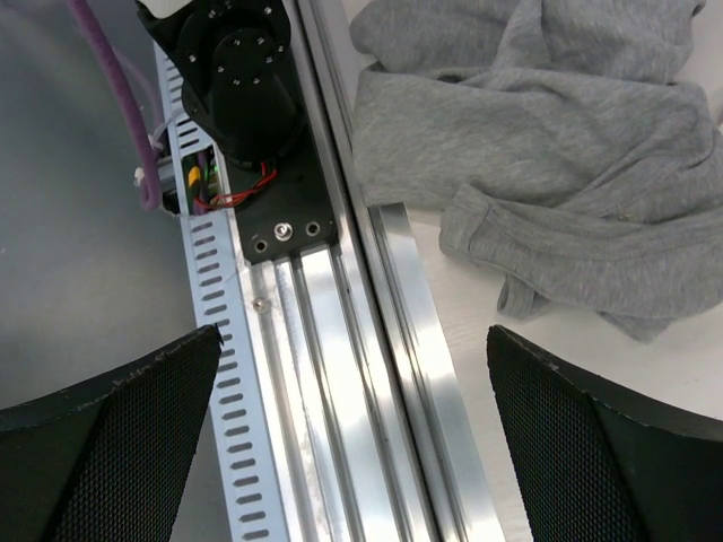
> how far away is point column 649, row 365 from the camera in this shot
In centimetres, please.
25.6 cm
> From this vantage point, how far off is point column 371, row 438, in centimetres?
28.2 cm
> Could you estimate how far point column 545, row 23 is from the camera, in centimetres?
23.7 cm
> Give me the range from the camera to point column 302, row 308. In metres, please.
0.310 m
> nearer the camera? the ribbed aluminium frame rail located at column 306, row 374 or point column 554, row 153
point column 554, row 153
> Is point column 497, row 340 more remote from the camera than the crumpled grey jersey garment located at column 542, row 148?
no
